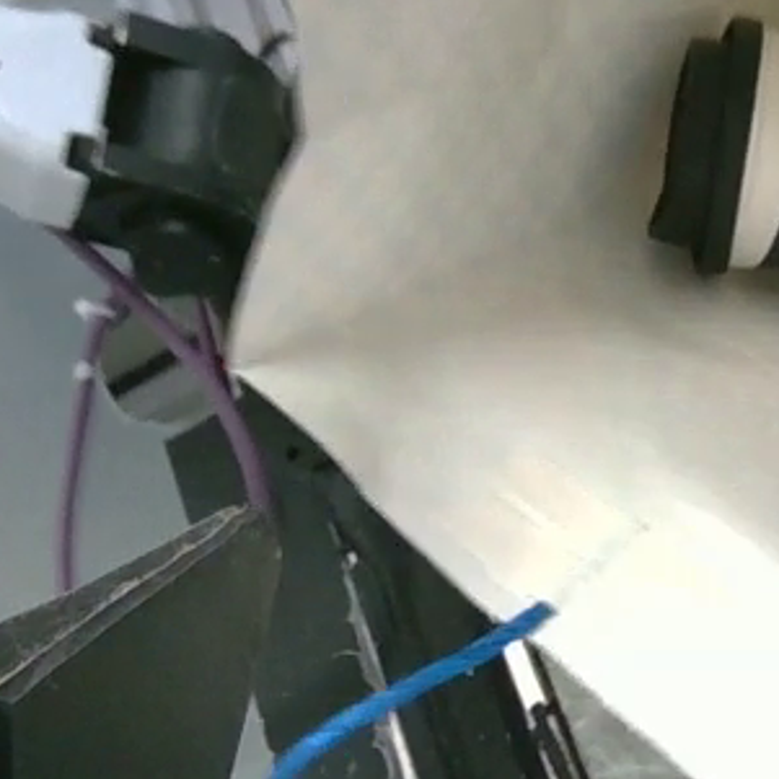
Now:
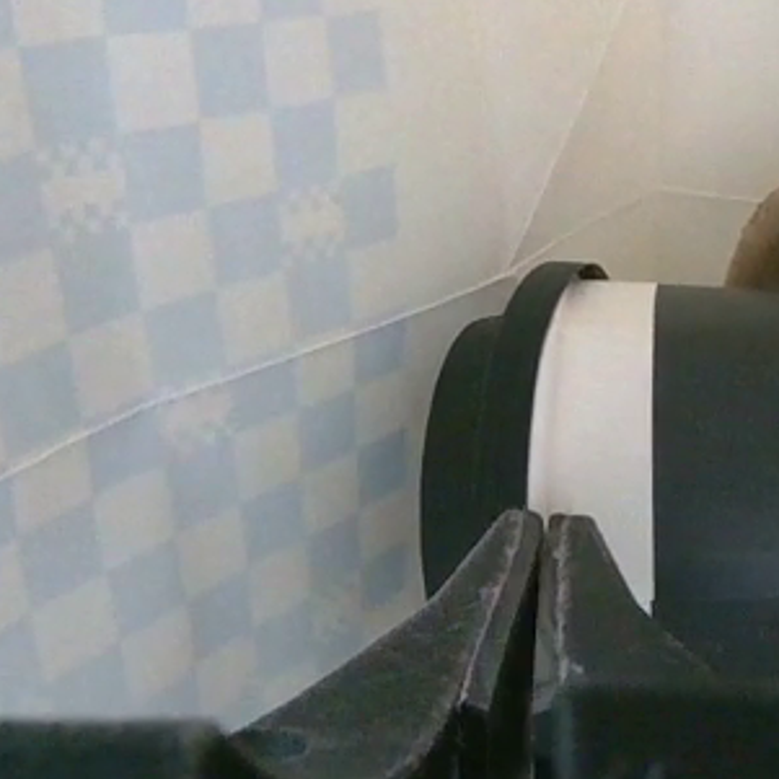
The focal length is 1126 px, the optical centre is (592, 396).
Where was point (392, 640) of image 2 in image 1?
on the gripper
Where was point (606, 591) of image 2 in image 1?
on the gripper
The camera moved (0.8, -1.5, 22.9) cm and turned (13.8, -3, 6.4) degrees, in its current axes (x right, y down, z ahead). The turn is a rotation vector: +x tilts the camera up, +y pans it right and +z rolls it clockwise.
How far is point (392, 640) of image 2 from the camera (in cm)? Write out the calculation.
Match in image 1: it moves with the camera, so can't triangulate
Depth by eye ≈ 9.8 cm
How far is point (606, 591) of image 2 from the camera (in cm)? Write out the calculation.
Match in image 1: it moves with the camera, so can't triangulate
Depth by eye ≈ 11.0 cm
